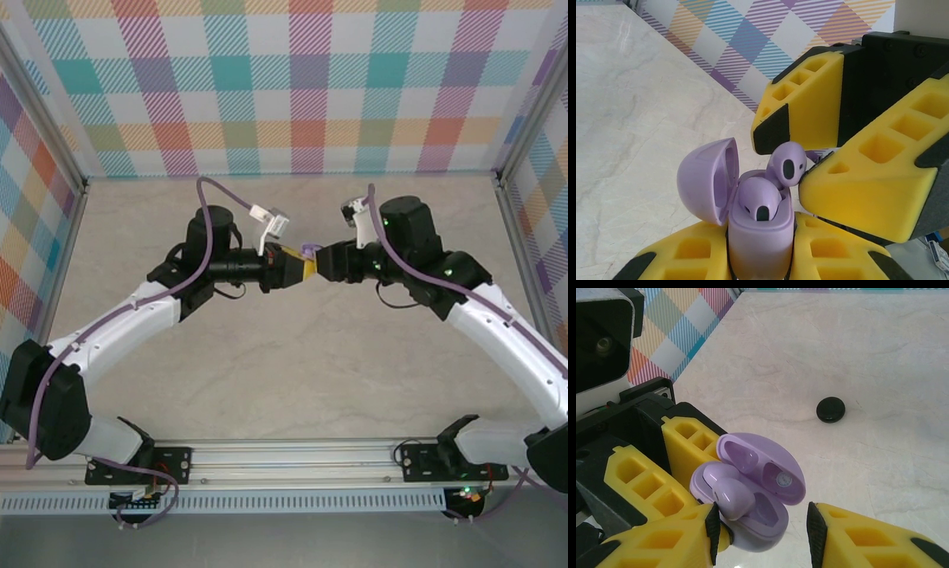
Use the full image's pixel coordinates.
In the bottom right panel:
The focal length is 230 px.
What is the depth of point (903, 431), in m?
0.344
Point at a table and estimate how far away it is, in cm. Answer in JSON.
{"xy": [879, 352], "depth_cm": 42.1}
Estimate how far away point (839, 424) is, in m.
0.396
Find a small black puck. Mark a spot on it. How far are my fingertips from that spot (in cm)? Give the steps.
Where the fingertips would meet: pixel (763, 515), depth ≈ 9.3 cm
Small black puck: pixel (831, 409), depth ≈ 39.5 cm
Ahead = object depth - fingertip depth = 39.5 - 9.3 = 30.2 cm
Right of the fingertips ≈ 12.2 cm
Down from the fingertips ≈ -6.8 cm
Distance = √(ahead² + right² + down²) = √(30.2² + 12.2² + (-6.8)²) = 33.3 cm
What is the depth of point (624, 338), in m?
0.098
